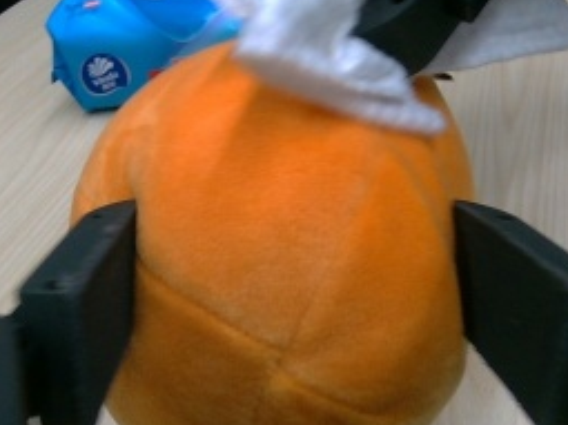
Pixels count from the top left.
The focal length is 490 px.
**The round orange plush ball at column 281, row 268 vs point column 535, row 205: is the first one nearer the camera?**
yep

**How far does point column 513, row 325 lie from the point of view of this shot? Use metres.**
roughly 0.076 m

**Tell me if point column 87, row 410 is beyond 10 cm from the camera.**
nope

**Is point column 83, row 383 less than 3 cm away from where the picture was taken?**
nope

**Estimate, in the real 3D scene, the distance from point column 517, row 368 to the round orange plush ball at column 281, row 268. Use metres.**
roughly 0.039 m

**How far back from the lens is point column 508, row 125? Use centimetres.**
roughly 26.7 cm

